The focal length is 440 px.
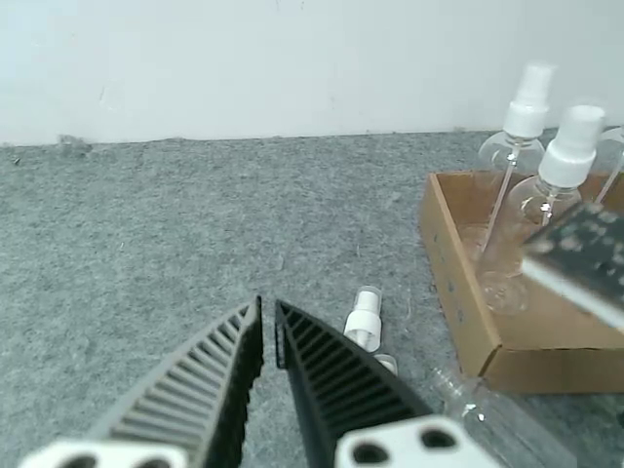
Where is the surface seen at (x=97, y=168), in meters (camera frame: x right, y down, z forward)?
(-0.246, -0.081, 0.508)

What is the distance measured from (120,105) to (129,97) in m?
0.02

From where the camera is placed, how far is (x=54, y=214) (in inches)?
17.87

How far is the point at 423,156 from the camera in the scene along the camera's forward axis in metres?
0.53

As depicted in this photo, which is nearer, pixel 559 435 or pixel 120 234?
pixel 559 435

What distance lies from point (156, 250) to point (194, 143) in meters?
0.17

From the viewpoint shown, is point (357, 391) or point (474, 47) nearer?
point (357, 391)

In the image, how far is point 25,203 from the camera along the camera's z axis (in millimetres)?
468

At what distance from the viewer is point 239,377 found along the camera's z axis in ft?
0.33

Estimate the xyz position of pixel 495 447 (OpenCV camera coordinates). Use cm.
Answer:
(11.8, 13.3, 28.1)

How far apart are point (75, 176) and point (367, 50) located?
37.1cm

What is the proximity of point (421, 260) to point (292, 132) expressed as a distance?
0.27 metres

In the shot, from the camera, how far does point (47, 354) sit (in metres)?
0.35

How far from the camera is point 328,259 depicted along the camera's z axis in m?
0.42

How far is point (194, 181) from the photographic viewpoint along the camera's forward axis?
0.50 m

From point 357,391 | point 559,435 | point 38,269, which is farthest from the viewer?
point 38,269

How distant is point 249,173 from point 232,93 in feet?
0.39

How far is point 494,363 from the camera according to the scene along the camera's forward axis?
28.2cm

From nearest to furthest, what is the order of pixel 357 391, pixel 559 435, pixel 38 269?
1. pixel 357 391
2. pixel 559 435
3. pixel 38 269

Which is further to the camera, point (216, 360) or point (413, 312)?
point (413, 312)

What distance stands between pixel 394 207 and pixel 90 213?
1.043ft

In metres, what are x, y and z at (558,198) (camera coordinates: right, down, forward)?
(0.169, -0.028, 0.302)

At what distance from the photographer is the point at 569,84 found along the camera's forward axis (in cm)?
54.4
